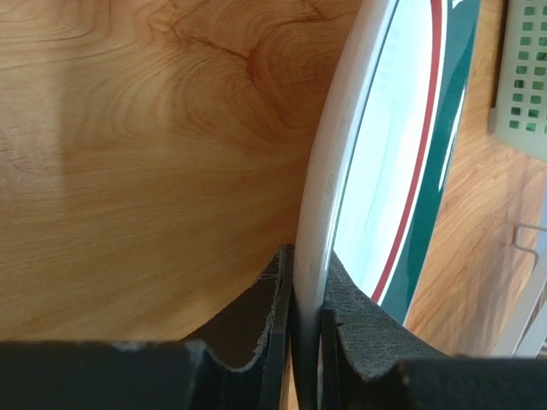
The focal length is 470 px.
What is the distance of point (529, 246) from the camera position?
575 mm

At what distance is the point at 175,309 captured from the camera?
0.142m

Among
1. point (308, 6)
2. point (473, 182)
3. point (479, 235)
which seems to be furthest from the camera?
point (479, 235)

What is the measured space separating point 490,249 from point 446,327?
0.128m

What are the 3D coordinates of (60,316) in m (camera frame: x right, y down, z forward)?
(-0.049, 0.026, 0.114)

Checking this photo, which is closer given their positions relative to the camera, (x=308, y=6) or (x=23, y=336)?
(x=23, y=336)

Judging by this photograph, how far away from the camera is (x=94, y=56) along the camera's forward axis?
107 mm

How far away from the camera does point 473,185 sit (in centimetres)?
37.4

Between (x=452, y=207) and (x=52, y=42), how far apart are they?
0.302m

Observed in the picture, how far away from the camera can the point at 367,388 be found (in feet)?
0.143

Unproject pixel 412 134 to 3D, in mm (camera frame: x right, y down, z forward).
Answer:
(64, -32, 210)

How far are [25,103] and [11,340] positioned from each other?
51 millimetres

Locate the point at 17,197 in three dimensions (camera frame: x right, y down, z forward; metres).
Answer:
(-0.052, -0.002, 0.100)

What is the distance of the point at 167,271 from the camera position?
0.448 ft

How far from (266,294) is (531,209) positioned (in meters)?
0.651

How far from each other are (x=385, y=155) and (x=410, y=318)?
0.160m

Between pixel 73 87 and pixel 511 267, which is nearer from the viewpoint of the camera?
pixel 73 87

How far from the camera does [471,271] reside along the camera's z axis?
1.409ft

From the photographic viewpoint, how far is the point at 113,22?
109mm

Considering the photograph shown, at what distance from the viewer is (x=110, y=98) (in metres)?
0.112

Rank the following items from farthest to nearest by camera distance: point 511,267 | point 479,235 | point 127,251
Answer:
point 511,267 > point 479,235 > point 127,251

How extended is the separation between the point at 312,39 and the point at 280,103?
0.092ft

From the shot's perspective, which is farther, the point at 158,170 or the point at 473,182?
the point at 473,182
